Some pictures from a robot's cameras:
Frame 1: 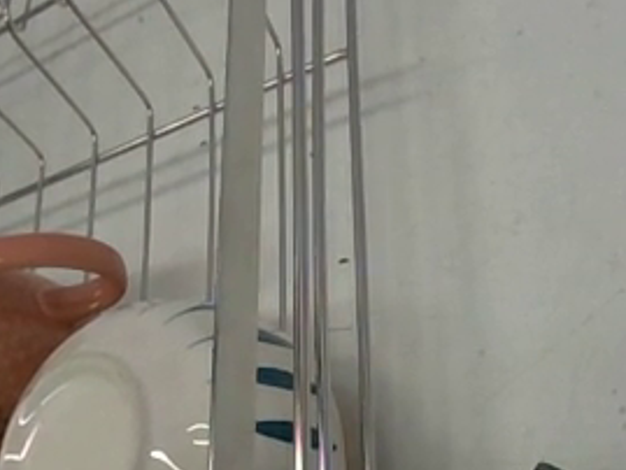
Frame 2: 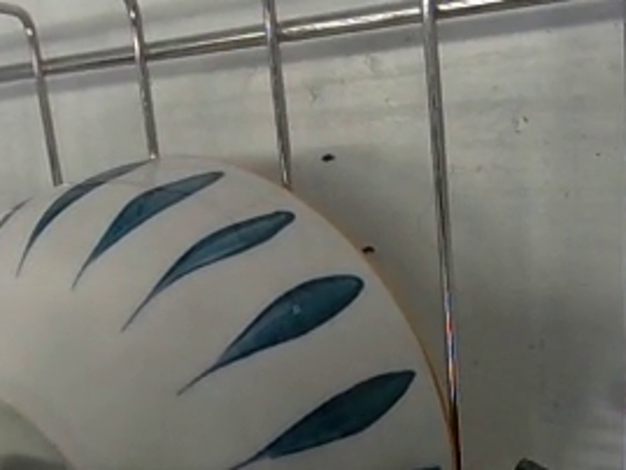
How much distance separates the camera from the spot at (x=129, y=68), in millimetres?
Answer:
219
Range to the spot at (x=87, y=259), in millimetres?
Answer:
139
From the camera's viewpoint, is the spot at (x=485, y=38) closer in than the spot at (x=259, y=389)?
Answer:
no
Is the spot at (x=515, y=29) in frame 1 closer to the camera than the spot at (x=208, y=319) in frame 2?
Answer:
no
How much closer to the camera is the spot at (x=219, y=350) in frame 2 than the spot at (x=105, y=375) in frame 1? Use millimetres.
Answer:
107
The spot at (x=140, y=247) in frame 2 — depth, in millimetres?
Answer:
139
